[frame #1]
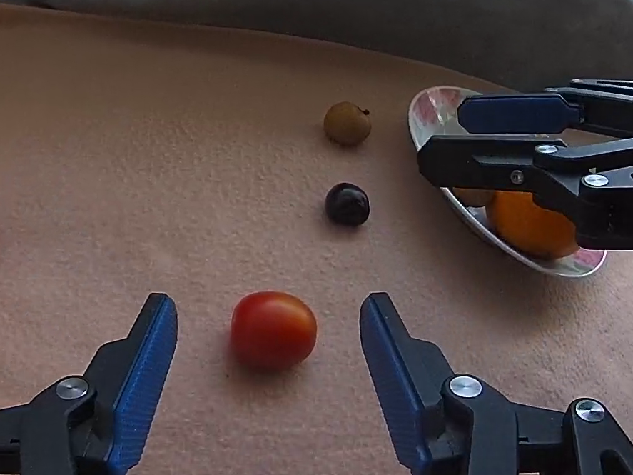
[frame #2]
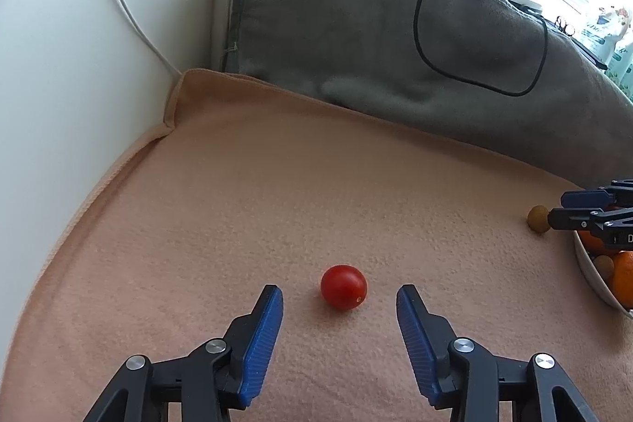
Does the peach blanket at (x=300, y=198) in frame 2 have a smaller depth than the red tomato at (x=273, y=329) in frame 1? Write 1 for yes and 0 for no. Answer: 0
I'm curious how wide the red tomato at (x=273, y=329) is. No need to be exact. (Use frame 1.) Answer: 3 cm.
